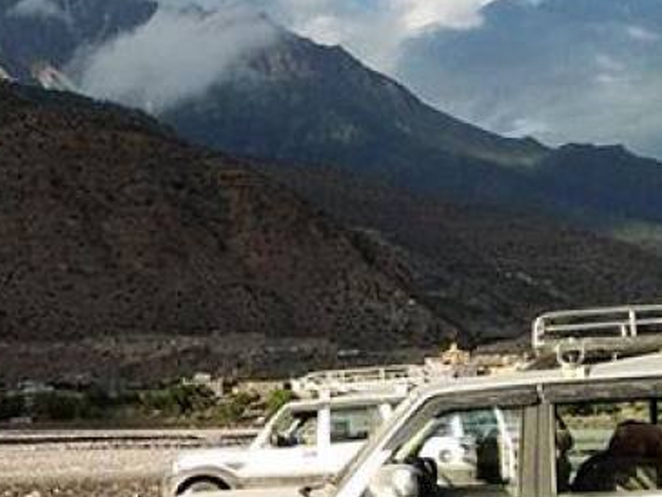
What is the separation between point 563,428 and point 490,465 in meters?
0.41

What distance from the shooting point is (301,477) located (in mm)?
17627

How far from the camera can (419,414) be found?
7.54m

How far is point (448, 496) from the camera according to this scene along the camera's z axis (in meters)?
7.39

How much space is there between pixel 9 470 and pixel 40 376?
46.8 meters

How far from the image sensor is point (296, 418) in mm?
18116

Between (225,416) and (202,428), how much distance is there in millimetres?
5318

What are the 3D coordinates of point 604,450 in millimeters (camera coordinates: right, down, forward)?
(1332, 986, 7436)

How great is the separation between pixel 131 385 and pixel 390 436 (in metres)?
69.6

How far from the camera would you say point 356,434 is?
1782 cm

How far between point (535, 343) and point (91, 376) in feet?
239

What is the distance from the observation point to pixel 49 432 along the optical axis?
47580mm

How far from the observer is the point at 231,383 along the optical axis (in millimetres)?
68751

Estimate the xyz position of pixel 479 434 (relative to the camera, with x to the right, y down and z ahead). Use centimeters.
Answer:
(75, 94, 766)

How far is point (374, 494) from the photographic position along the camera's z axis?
7401 mm

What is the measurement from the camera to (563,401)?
7331mm

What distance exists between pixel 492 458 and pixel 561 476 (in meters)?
0.39

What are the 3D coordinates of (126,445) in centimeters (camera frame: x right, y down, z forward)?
(-529, 507, 3892)
